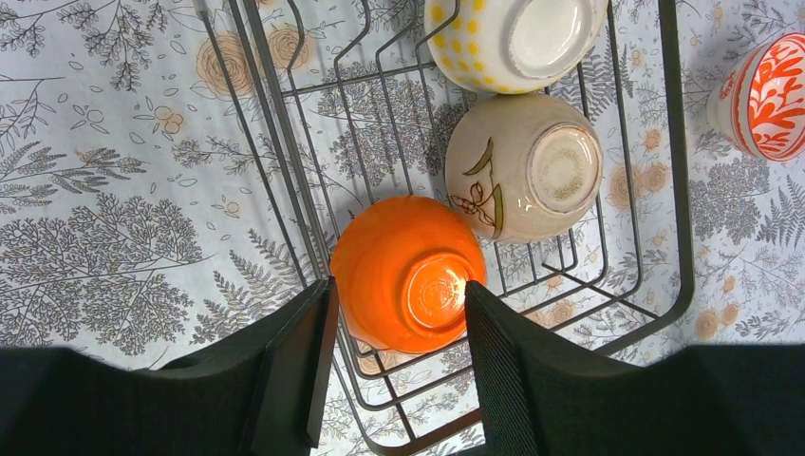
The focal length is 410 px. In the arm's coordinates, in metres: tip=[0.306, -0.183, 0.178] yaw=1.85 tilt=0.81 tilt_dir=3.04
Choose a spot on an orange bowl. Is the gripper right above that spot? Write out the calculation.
Orange bowl: at (406, 261)
Spot straight below the gripper: (319, 229)
Offset right in the image ≈ 0.039 m
Offset up in the image ≈ -0.012 m
Image right, in the arm's axes = (cos(yaw), sin(yaw)) = (cos(1.85), sin(1.85)) = (-0.276, 0.961)
Image up, in the arm's axes = (-sin(yaw), cos(yaw)) = (-0.961, -0.276)
Move = offset right × image right + offset up × image up = 0.039 × (-0.276, 0.961) + (-0.012) × (-0.961, -0.276) = (0.001, 0.041) m
Goal = tip + move = (0.306, -0.183) + (0.001, 0.041) = (0.307, -0.142) m
Length of the move = √(0.001² + 0.041²) = 0.041 m
Lined up (within 0.02 m)? 0.041 ≥ 0.02, so no
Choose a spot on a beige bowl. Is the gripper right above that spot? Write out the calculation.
Beige bowl: at (524, 149)
Spot straight below the gripper: (319, 229)
Offset right in the image ≈ 0.115 m
Offset up in the image ≈ 0.056 m
Image right, in the arm's axes = (cos(yaw), sin(yaw)) = (cos(1.85), sin(1.85)) = (-0.276, 0.961)
Image up, in the arm's axes = (-sin(yaw), cos(yaw)) = (-0.961, -0.276)
Move = offset right × image right + offset up × image up = 0.115 × (-0.276, 0.961) + 0.056 × (-0.961, -0.276) = (-0.086, 0.095) m
Goal = tip + move = (0.306, -0.183) + (-0.086, 0.095) = (0.220, -0.088) m
Length of the move = √((-0.086)² + 0.095²) = 0.128 m
Lined up (within 0.02 m)? 0.128 ≥ 0.02, so no
